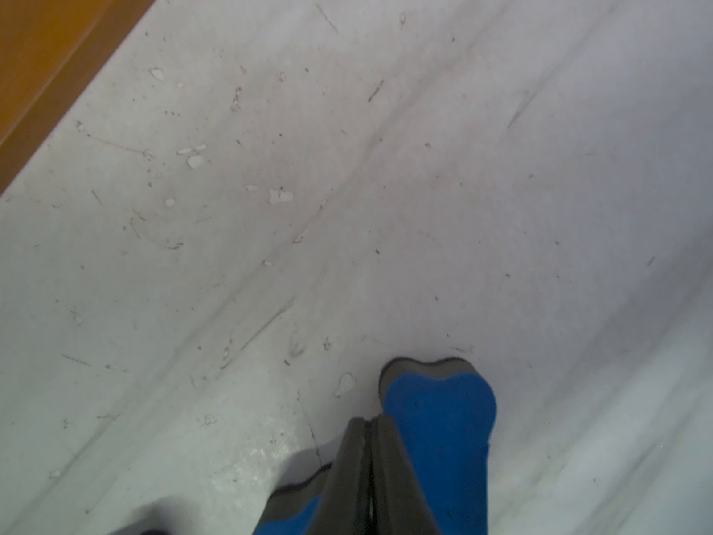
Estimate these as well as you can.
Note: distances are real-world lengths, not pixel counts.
Going straight from point x=691, y=462 to point x=702, y=260 covers 7 centimetres.
As the crow flies, point x=577, y=462 to point x=584, y=75 is 14 centimetres.
Going straight from point x=660, y=462 to point x=260, y=371 covers 16 centimetres.
In camera coordinates, point x=702, y=260 has a depth of 11 centimetres.
From the viewpoint of this photo, point x=691, y=462 is 11 centimetres away.
The z-distance from the camera to point x=660, y=462 is 11 centimetres.
From the lens, point x=584, y=75 is about 11 centimetres away.
